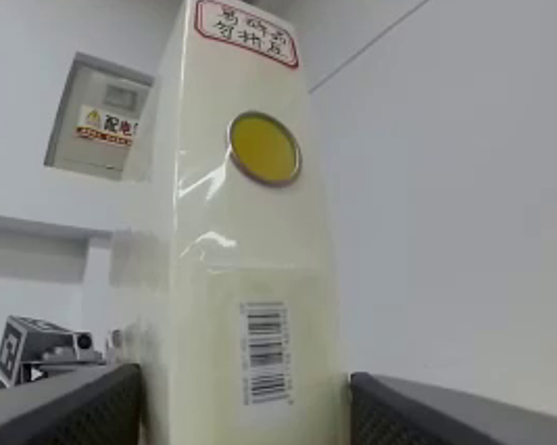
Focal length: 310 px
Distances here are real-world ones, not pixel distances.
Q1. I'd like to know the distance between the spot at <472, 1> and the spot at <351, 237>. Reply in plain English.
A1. As the crow flies, the spot at <472, 1> to the spot at <351, 237> is 0.864 meters.

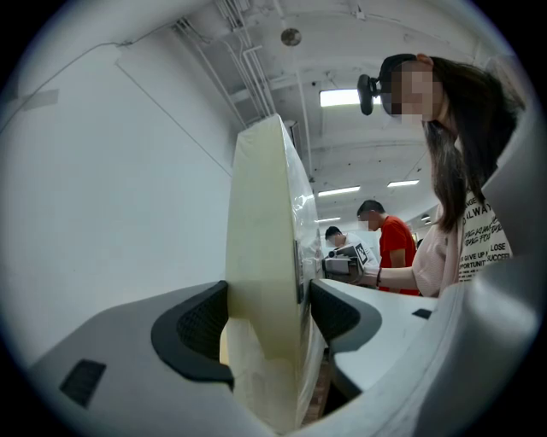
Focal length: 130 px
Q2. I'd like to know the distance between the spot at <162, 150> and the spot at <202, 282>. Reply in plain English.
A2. As the crow flies, the spot at <162, 150> to the spot at <202, 282> is 1.034 meters.

